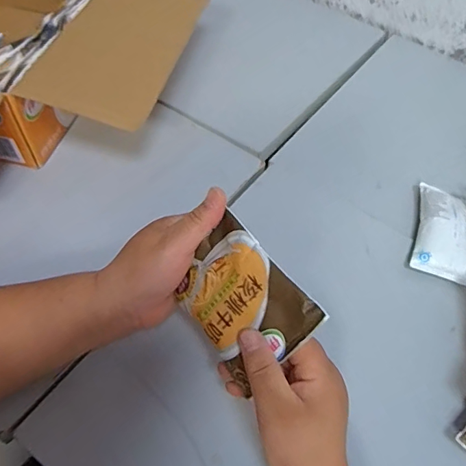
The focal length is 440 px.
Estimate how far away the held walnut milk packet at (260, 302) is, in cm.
33.5
